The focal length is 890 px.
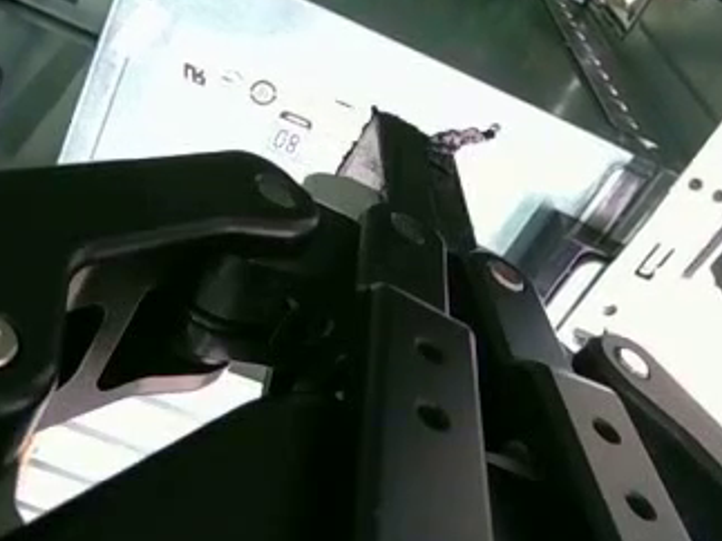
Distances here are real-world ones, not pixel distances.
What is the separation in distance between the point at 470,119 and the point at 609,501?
5.92 inches

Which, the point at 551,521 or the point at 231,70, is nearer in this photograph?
the point at 551,521

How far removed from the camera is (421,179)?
0.139 metres

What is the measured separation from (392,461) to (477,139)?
6.13 inches

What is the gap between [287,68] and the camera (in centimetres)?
21.0

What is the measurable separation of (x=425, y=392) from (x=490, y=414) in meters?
0.022

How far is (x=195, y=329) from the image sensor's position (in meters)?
0.111

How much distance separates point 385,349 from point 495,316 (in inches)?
1.04

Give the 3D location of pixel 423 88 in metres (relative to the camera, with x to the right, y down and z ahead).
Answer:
(0.015, -0.044, 0.214)

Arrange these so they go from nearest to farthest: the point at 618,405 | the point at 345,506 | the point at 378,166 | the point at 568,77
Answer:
the point at 345,506 → the point at 618,405 → the point at 378,166 → the point at 568,77

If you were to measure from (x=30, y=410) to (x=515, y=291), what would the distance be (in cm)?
6.9

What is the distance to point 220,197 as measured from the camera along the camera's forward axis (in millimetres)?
105

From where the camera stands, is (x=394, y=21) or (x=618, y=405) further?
(x=394, y=21)

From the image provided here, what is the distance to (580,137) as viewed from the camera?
22.1 cm

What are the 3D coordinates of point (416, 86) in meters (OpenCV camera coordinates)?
(0.013, -0.045, 0.213)

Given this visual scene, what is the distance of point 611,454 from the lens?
0.284 ft

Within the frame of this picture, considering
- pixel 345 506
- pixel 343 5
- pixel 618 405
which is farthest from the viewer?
pixel 343 5

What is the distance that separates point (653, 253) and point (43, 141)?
0.620 ft

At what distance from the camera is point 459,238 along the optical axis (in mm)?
128

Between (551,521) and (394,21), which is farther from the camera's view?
(394,21)

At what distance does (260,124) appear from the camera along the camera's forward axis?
0.219 m

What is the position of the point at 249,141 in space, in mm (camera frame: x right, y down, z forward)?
(-28, -33, 221)

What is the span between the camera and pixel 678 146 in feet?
0.773
